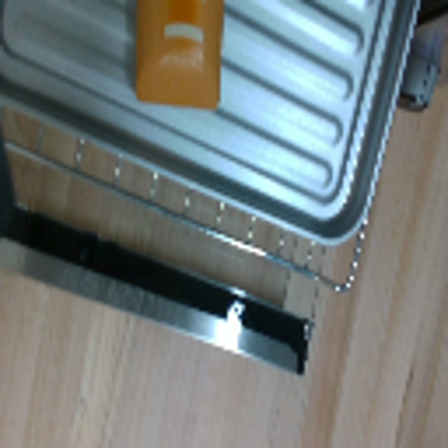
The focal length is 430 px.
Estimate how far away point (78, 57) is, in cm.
25.6
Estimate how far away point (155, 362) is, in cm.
36.4
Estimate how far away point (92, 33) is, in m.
0.256
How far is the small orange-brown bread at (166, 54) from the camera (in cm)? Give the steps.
True span ~ 4.4 cm
Edges: (138, 54), (218, 54)
Apparent span = 218 - 138 = 80 px
Depth = focal length * true span / apparent span = 430 * 4.4 / 80 = 23.7 cm
